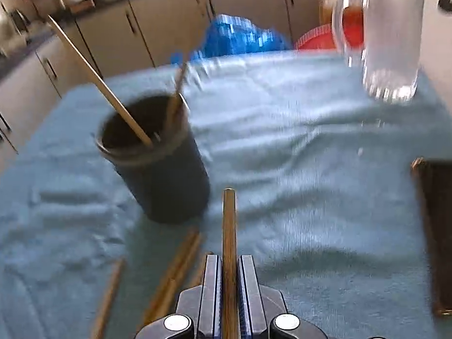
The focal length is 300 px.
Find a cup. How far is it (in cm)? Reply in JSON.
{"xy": [165, 176], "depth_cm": 23.9}
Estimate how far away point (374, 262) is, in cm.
21.6
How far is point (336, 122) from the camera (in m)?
0.330
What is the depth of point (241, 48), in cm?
68.7
